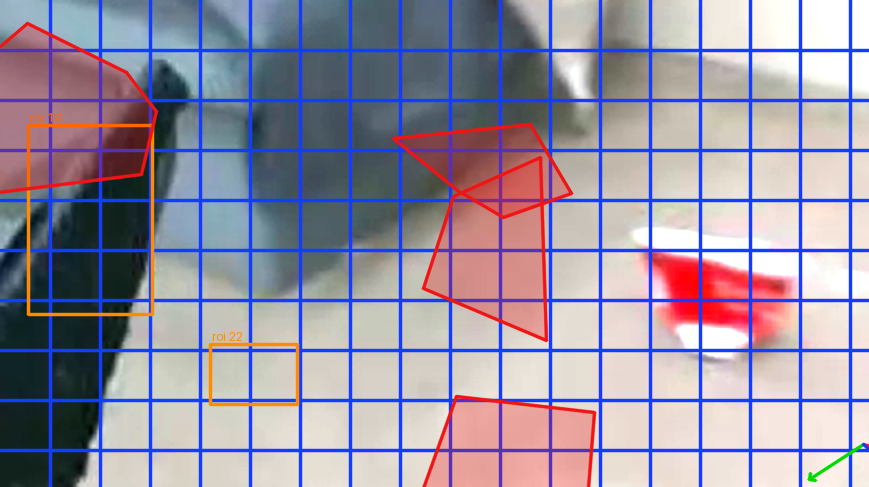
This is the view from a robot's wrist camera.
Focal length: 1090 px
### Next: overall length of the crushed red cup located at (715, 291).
Approx. 13.6 cm.

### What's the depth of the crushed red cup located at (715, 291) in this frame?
Approx. 107.6 cm.

